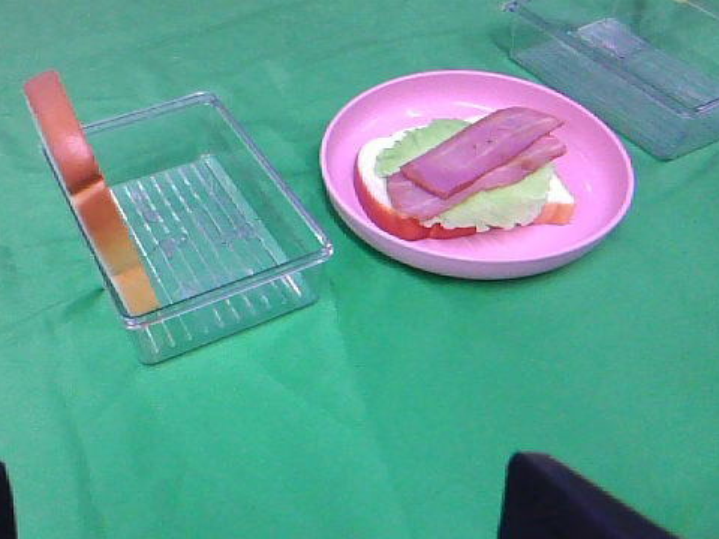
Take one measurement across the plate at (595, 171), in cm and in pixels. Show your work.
Physical span ≈ 20.8 cm
Edge pixels: (322, 175), (632, 175)
Apparent span = 632 − 322 = 310 px
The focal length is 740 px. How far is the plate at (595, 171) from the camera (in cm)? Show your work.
Distance from the camera = focal length × physical span / apparent span = 740 × 20.8 / 310 = 49.7 cm
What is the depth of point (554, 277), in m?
0.482
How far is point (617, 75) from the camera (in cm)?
56.7
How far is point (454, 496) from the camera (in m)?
0.385
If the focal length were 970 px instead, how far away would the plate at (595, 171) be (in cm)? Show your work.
Distance from the camera = focal length × physical span / apparent span = 970 × 20.8 / 310 = 65.1 cm
